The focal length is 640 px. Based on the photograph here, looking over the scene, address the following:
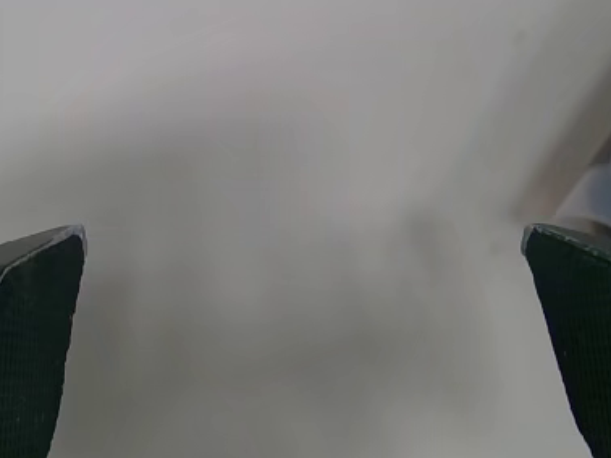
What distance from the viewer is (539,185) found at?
0.17 m

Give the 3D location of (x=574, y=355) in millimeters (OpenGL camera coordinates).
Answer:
(37, -17, -93)

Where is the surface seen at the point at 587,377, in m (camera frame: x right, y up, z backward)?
(0.037, -0.020, -0.090)

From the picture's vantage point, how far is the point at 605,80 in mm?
183

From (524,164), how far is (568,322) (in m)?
0.09

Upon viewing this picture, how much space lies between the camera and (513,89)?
7.17 inches

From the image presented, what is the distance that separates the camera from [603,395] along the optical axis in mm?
85

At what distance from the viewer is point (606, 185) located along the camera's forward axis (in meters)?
0.15

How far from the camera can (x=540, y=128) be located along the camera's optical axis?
0.18 meters

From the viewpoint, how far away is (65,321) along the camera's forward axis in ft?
0.30

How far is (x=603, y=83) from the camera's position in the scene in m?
0.18

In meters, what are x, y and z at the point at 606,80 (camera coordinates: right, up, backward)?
(0.084, 0.042, -0.183)

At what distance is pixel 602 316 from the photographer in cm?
8.5
